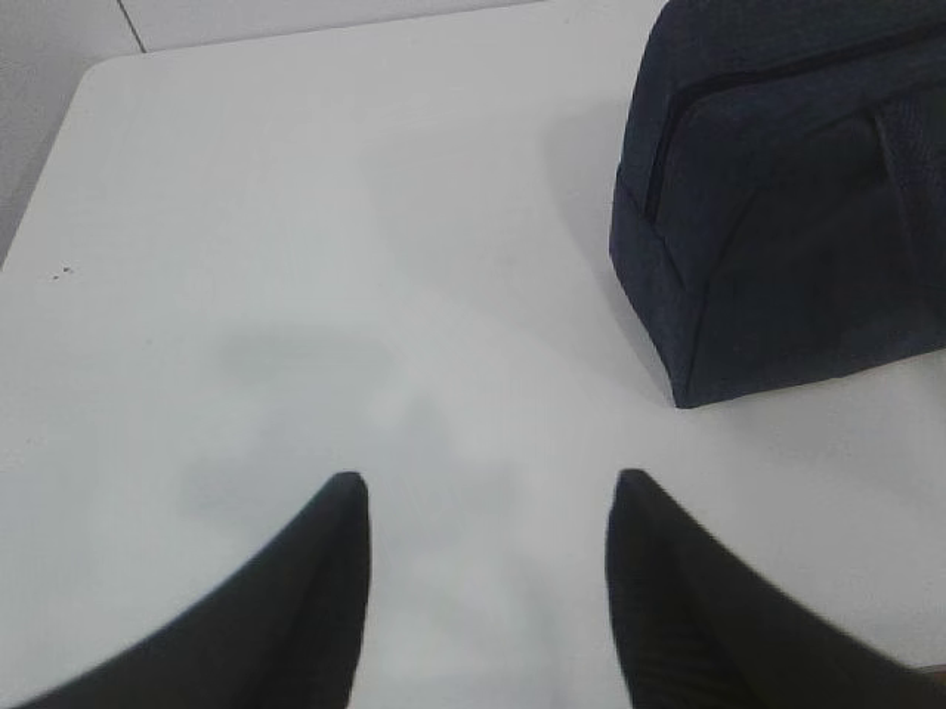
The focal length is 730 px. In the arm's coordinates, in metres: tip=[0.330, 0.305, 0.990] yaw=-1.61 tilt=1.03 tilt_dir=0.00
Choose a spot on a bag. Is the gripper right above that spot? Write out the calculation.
Bag: at (784, 207)
Spot straight below the gripper: below the image
Error right in the image: about 0.091 m
Error up in the image: about 0.124 m
Image right, in the arm's axes = (cos(yaw), sin(yaw)) = (cos(-1.61), sin(-1.61)) = (-0.039, -0.999)
Image up, in the arm's axes = (-sin(yaw), cos(yaw)) = (0.999, -0.039)
Move = error right * image right + error up * image up = 0.091 * (-0.039, -0.999) + 0.124 * (0.999, -0.039) = (0.120, -0.096) m
New position = tip + move = (0.330, 0.305) + (0.120, -0.096) = (0.450, 0.209) m
Distance to move = sqrt(0.120^2 + (-0.096)^2) = 0.154 m
Lined up (within 0.02 m)? 0.154 >= 0.02, so no
